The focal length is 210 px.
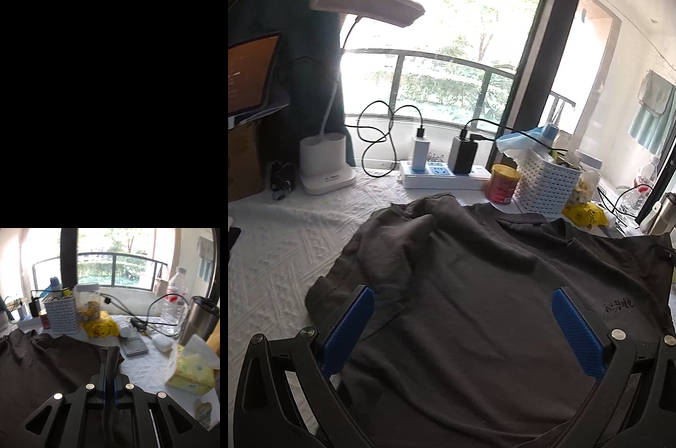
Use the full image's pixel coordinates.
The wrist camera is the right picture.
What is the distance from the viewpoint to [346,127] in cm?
33.8

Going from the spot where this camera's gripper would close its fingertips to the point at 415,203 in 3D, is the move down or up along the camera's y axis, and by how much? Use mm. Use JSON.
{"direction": "up", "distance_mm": 68}

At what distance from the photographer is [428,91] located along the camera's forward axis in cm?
157.3

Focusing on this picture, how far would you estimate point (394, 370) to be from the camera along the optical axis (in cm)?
13.9

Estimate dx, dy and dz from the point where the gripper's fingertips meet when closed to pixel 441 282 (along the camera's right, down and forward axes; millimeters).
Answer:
(-19, 27, 98)

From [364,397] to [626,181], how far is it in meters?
2.494

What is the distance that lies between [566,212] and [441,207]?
287 mm

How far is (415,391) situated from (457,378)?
0.038 metres

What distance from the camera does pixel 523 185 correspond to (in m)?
0.393

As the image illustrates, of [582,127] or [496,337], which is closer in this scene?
[496,337]

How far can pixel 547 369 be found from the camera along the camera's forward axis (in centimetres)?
16.1

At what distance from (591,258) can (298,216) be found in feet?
1.465

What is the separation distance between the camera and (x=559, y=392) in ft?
0.454

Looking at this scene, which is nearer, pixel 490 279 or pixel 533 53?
pixel 490 279

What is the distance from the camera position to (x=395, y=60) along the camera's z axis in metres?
1.333

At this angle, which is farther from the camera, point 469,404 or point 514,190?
point 514,190

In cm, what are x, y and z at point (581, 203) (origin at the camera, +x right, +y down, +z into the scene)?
(27.1, -4.5, 38.7)

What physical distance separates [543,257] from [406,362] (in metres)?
0.238

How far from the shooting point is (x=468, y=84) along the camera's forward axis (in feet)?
5.123

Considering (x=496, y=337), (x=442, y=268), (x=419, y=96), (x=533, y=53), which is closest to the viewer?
(x=496, y=337)

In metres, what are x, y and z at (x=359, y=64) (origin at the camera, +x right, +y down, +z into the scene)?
(-0.811, -1.354, 1.291)

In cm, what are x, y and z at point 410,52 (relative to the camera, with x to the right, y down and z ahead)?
(-36.8, -142.4, 130.6)

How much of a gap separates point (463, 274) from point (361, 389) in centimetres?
16.8

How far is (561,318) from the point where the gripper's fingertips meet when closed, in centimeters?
6.4

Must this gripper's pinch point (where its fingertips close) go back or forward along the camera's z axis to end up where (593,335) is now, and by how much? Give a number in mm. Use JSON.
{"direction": "back", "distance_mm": 68}

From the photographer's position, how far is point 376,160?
0.464 meters

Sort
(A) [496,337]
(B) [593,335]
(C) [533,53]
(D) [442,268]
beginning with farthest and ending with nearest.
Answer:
(C) [533,53]
(D) [442,268]
(A) [496,337]
(B) [593,335]
